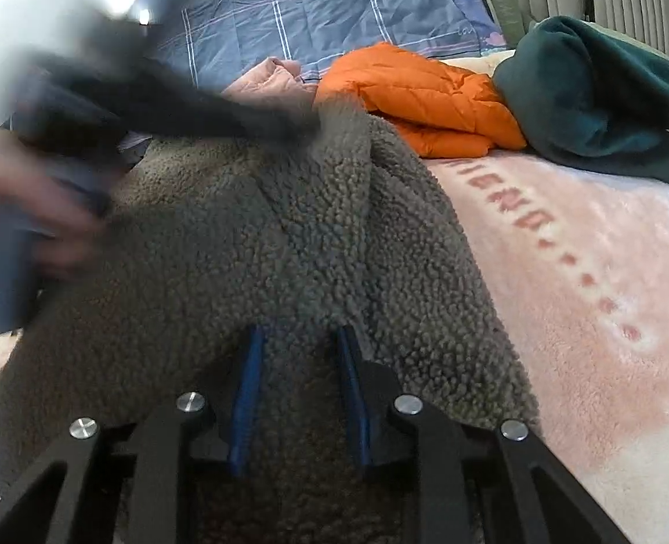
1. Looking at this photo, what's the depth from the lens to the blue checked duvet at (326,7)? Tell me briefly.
35.9 inches from the camera.
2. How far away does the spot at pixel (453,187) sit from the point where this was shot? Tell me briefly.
I'd estimate 12.2 inches.
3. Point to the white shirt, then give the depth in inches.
I don't see any white shirt in this image.
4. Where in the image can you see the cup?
I can't tell, because I don't see any cup.
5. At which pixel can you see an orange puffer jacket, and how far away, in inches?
(425,106), 13.2 inches
